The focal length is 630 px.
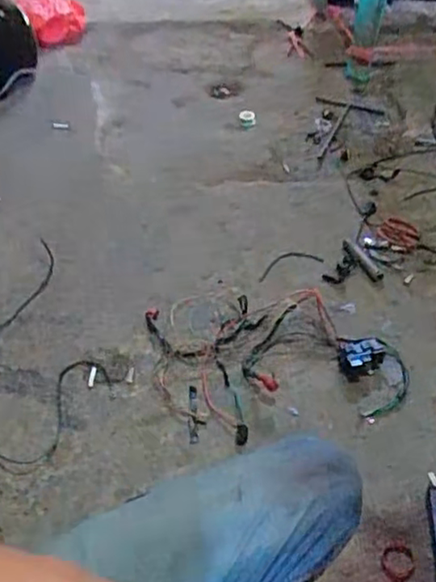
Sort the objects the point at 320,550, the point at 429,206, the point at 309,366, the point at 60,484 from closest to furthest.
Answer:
the point at 320,550, the point at 60,484, the point at 309,366, the point at 429,206

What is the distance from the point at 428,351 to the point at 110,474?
24.61 inches

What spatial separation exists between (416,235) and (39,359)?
81.8cm

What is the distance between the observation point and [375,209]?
149.4 centimetres

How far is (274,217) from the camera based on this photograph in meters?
1.478

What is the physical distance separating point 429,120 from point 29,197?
99.1 centimetres

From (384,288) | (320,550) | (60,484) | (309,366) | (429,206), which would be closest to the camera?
(320,550)

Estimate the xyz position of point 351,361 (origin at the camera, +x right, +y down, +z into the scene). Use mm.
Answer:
(247, 132, 1139)

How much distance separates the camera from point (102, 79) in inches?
72.21

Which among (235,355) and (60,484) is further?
(235,355)

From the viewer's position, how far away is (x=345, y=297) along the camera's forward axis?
4.353 ft

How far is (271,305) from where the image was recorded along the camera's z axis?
122.3 centimetres

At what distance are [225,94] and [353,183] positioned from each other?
1.708 ft

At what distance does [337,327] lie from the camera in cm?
126.7

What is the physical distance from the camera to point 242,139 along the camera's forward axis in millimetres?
1726

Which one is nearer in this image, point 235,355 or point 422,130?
point 235,355

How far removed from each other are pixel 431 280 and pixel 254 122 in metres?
0.679

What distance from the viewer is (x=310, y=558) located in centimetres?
52.8

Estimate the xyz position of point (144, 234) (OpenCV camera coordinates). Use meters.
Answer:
(-0.160, -0.121, 1.476)

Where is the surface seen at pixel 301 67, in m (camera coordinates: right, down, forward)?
(0.270, -0.685, 2.073)

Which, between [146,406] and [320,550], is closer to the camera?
[320,550]

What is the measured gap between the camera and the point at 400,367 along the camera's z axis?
1.128 m

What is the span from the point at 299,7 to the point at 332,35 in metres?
0.165
